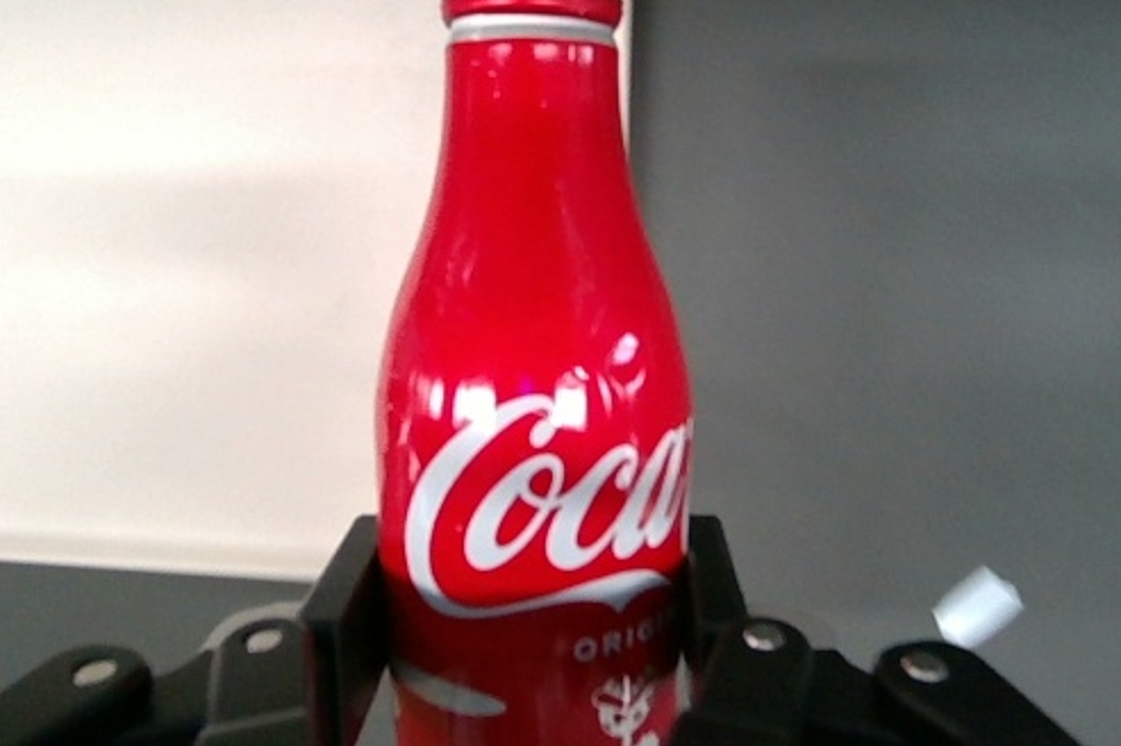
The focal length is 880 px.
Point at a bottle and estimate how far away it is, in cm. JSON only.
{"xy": [533, 380], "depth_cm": 11.7}
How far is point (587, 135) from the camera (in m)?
0.127
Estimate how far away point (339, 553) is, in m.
0.135
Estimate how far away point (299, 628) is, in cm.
11.2
